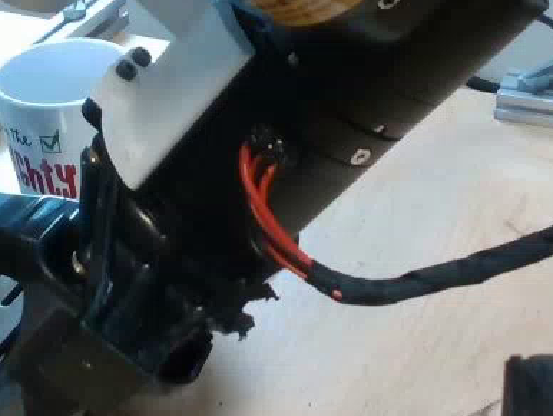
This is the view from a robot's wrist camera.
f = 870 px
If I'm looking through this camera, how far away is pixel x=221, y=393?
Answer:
42.1 centimetres
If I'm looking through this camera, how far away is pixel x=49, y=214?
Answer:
27.4 centimetres
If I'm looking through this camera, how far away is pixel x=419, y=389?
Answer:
42.1 centimetres
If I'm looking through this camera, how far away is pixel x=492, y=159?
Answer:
57.5 centimetres
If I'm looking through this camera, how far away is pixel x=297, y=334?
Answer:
45.1 centimetres
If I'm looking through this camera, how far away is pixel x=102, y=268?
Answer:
23.7 centimetres
